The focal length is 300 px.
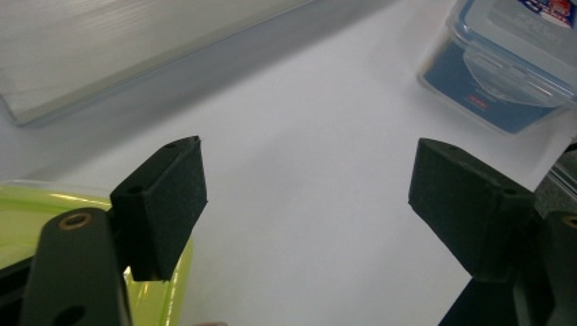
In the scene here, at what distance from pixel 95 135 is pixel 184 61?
0.092 meters

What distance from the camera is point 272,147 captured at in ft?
0.754

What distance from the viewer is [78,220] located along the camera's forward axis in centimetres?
7.1

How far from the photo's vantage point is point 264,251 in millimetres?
194

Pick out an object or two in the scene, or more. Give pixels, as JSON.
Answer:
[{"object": "clear box", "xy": [502, 67]}]

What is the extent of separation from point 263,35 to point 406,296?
0.249 metres

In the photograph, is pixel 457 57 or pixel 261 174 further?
pixel 457 57

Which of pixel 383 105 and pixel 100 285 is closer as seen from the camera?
pixel 100 285

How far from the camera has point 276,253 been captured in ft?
0.639

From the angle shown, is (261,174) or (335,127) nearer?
(261,174)

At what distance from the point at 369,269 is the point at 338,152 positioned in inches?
3.58

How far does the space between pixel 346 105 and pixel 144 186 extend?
216 mm

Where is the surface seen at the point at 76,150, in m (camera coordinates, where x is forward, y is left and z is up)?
(0.199, 0.144, 0.009)

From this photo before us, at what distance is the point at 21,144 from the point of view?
7.64 inches

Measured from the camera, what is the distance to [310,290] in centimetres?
18.9

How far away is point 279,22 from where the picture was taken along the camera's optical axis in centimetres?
29.2

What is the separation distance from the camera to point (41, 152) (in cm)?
19.4

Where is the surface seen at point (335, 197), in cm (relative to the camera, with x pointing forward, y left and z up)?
(22.1, -3.5, -2.6)
